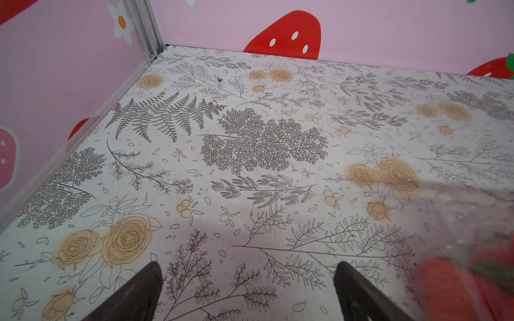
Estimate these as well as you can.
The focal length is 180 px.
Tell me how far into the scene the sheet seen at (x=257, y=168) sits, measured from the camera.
About 21.7 cm.
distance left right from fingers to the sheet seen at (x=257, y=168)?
Best guess: 0.8 cm to the right.
